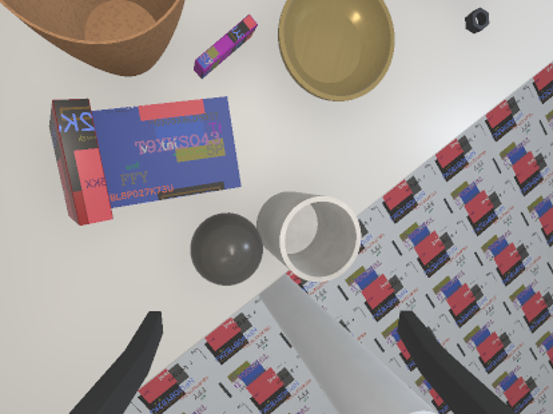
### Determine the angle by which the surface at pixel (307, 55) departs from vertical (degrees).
90 deg.

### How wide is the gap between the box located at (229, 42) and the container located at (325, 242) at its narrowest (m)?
0.120 m.

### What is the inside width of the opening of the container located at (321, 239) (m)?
0.056 m.

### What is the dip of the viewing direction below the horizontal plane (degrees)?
74 deg.

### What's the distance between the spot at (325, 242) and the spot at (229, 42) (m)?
0.185 m.

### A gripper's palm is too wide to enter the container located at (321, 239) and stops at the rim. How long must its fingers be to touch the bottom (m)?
0.076 m.

